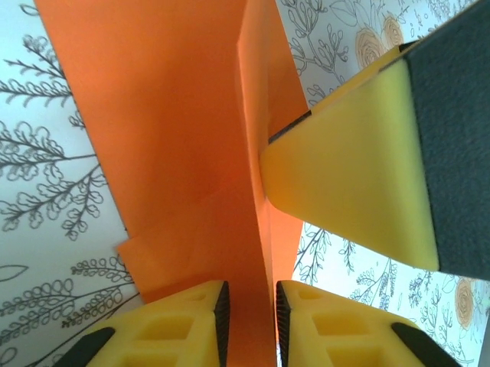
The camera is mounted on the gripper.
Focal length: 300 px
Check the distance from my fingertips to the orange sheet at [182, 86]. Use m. About 0.066 meters
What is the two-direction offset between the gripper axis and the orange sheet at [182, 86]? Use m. Left by 0.020 meters, up by 0.060 meters
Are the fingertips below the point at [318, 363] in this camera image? No
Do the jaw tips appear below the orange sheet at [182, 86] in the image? Yes
